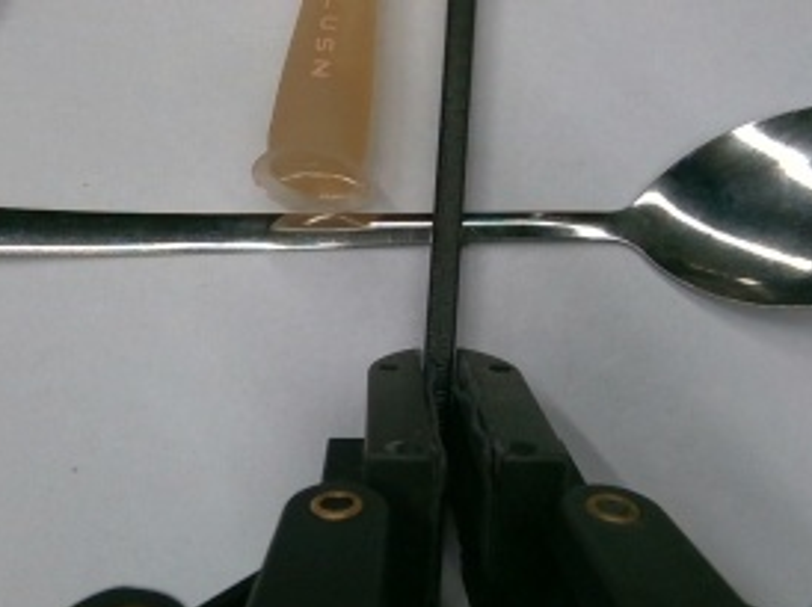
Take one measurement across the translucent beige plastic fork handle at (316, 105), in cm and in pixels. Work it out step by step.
Physical span ≈ 1.7 cm
Opposite edges: (275, 104), (370, 107)
Span in pixels = √((370 − 275)² + (107 − 104)²) = 95 px
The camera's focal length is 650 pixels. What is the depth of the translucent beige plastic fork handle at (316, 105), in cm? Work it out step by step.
Distance from the camera = focal length × physical span / span in pixels = 650 × 1.7 / 95 = 11.6 cm
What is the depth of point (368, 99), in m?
0.12
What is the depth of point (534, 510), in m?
0.07
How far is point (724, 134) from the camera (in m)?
0.11
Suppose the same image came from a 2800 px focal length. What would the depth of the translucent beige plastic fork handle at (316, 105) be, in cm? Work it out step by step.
Distance from the camera = focal length × physical span / span in pixels = 2800 × 1.7 / 95 = 50.1 cm
